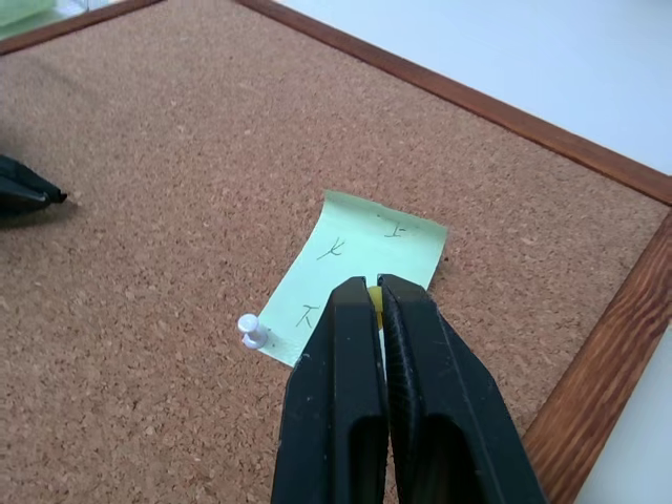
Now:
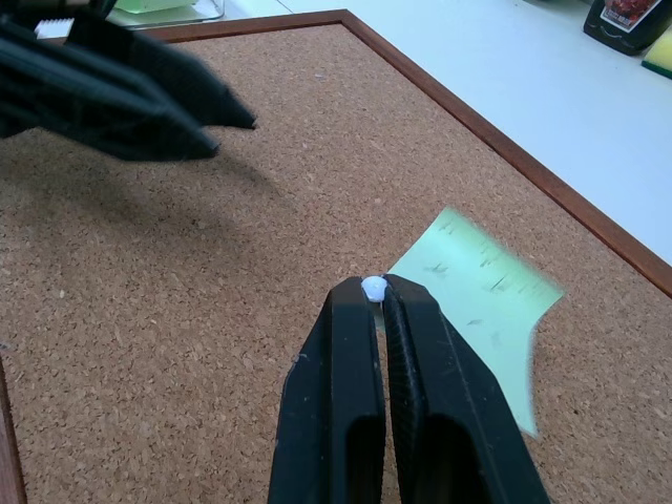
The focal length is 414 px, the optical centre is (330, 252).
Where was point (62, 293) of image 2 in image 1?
out of view
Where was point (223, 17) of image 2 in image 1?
[86, 11]
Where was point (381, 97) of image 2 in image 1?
[248, 42]
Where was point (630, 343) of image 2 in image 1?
[500, 192]
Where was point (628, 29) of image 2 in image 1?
out of view
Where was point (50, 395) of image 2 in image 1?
out of view
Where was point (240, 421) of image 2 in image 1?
[126, 343]
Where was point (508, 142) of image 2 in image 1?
[375, 50]
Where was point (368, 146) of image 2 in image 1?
[235, 88]
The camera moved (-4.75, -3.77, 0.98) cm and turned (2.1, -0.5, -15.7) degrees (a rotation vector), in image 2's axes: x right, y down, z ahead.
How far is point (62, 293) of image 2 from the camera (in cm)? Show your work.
Match in image 1: out of view, so can't triangulate
Depth by eye: about 15.0 cm
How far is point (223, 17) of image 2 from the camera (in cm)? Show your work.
Match in image 1: (86, 11)
Lens distortion: small
Without the rotation = (86, 11) rotated by (-2.1, 0.5, 15.7) degrees = (166, -23)
Shift in x = 166 - 223 = -57 px
Pixels from centre = 166 - 330 = -164 px
Depth = (focal length * move right - pixels from centre * move ahead) / shift = (414 * (-4.75) - (-164) * 0.98) / (-57) = (-1966.5 - (-160.72)) / (-57) = -1805.78 / (-57) = 31.7 cm
